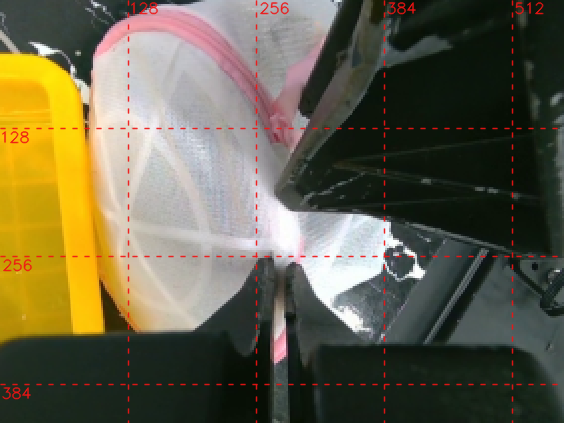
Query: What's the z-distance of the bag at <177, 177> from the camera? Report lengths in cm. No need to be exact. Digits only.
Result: 14
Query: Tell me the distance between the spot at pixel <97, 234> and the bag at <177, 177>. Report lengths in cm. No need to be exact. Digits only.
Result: 6
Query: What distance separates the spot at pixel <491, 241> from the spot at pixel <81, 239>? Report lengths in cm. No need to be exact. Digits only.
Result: 16
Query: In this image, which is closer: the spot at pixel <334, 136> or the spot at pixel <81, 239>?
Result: spot at pixel <334, 136>
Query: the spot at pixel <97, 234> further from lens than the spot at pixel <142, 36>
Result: Yes.
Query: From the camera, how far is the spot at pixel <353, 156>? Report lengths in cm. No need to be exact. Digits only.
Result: 10
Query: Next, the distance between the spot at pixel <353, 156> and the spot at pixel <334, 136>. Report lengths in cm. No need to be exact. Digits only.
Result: 1
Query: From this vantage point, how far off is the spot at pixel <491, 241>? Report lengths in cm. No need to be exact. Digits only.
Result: 9
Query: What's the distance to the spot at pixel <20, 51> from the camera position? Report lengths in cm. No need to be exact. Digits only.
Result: 23
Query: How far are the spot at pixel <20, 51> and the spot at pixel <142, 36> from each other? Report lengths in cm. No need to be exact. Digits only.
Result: 13
